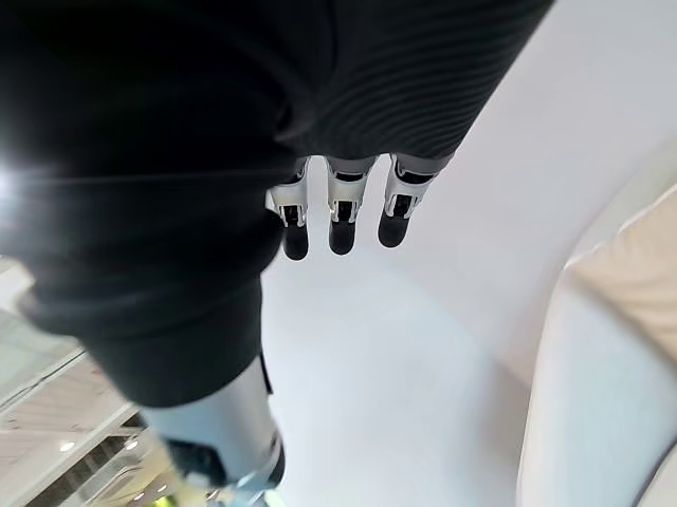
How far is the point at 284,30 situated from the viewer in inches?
1.76

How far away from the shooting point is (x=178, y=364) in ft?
0.202

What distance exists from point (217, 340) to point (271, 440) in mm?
38

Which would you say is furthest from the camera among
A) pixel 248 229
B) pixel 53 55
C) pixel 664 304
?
pixel 664 304

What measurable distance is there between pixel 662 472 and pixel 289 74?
0.717 meters

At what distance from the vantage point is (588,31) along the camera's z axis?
1.983 feet

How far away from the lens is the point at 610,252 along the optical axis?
554 mm

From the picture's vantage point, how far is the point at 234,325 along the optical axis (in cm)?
6.5

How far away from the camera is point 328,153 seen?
3.08 inches

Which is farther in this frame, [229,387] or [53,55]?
[229,387]

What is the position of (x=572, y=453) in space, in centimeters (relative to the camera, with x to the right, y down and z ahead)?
(41.7, 32.1, 54.3)

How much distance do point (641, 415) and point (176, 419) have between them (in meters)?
0.781

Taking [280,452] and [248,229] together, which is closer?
[248,229]

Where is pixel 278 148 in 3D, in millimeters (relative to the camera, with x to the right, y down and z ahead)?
(-9, -21, 58)

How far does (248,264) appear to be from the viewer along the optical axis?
0.205 ft

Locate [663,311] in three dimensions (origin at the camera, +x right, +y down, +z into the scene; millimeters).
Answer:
(524, 70, 492)

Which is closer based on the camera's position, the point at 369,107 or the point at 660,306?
the point at 369,107

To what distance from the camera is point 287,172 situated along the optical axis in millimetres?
62

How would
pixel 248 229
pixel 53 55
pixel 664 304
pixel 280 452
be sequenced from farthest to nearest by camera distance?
pixel 664 304
pixel 280 452
pixel 248 229
pixel 53 55

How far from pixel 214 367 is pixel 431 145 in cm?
6.9

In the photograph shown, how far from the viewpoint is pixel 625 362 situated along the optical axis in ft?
1.870

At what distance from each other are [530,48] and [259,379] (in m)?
0.912
